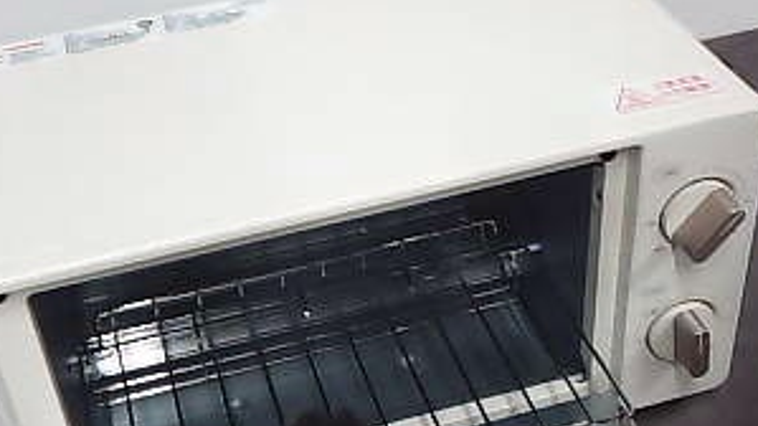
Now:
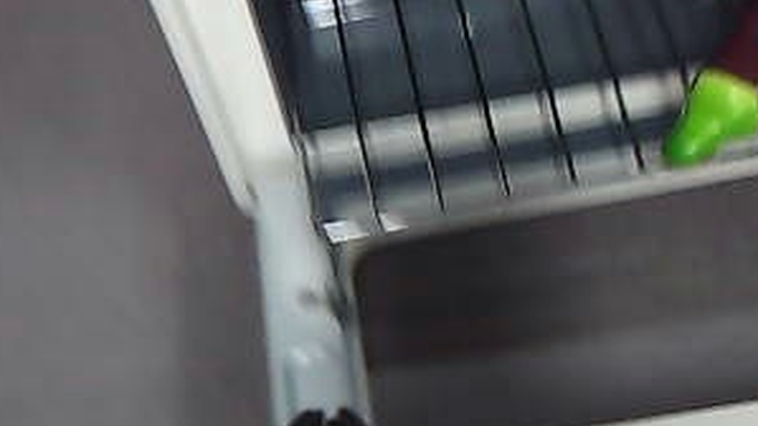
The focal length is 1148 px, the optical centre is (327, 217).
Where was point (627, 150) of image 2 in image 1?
out of view
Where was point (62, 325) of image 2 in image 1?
out of view
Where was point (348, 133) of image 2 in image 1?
out of view
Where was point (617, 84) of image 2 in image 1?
out of view
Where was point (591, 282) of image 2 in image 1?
out of view
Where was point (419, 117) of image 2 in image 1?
out of view
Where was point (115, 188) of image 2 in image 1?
out of view
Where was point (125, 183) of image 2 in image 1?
out of view
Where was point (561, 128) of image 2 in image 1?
out of view
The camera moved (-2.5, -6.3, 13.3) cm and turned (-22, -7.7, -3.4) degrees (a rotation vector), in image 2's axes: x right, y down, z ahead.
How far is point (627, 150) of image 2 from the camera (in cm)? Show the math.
Same point in image 1: out of view, so can't triangulate
Depth: about 45.9 cm
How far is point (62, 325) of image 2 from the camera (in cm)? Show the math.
Same point in image 1: out of view, so can't triangulate
Depth: about 48.0 cm
